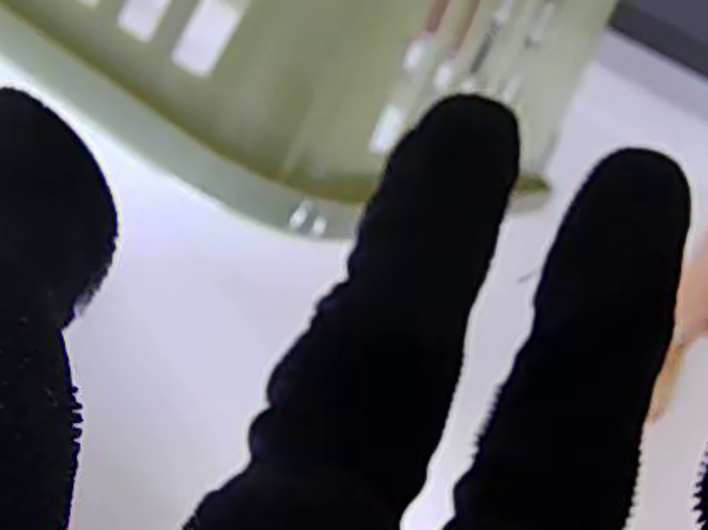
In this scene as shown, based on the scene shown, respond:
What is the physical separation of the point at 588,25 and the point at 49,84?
24.0cm

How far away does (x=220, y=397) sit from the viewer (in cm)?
77.4

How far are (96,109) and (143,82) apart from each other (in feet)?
0.047

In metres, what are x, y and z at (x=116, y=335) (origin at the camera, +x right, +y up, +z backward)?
(-0.202, -0.058, -0.824)

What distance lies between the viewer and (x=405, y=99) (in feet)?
0.882

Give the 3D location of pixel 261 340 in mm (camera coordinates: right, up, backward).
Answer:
(-71, -58, -753)

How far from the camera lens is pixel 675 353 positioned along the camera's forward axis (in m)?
0.598

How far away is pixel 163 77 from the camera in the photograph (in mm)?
243

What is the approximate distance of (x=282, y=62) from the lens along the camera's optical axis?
0.770 ft

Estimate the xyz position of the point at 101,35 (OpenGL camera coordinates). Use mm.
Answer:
(-67, 62, -250)

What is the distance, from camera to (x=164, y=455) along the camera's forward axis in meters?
0.803

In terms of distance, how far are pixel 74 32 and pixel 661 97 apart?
0.444 metres

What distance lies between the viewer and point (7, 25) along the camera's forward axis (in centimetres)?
25.6

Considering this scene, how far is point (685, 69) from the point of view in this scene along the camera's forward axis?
0.581 metres

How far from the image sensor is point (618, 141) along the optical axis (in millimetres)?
610
